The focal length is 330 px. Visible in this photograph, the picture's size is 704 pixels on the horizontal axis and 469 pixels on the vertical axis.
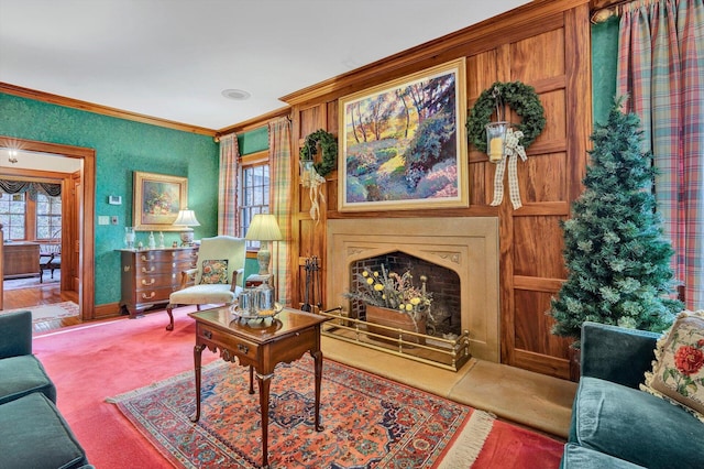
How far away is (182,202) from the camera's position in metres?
5.30

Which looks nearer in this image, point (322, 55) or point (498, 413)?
point (498, 413)

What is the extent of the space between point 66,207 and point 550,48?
26.7 ft

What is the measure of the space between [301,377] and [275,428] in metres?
0.67

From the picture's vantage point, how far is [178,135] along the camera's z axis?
528 centimetres

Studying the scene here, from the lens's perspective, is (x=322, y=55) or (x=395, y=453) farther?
(x=322, y=55)

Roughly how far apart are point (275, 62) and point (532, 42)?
7.72ft

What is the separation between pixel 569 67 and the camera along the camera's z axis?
2.46m

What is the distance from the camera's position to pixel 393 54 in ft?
10.6

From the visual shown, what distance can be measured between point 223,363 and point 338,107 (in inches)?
116

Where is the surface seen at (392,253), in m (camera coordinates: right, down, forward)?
(0.45, 0.22, 3.71)

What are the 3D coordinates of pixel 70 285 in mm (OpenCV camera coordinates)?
(-5402, 983, 6305)

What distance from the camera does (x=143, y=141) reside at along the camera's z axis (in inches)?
193

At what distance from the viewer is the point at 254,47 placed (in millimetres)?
3070

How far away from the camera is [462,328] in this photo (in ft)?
9.66

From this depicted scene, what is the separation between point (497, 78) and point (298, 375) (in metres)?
2.96

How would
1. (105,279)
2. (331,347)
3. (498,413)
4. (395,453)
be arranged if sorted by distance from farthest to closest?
(105,279) → (331,347) → (498,413) → (395,453)

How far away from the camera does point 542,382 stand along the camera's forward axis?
7.94ft

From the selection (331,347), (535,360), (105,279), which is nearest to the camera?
(535,360)

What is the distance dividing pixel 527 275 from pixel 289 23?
283cm

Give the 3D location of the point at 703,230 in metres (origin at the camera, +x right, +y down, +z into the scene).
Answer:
(2.19, -0.02, 2.04)

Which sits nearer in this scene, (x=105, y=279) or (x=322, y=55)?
(x=322, y=55)

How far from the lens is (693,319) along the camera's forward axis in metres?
1.47
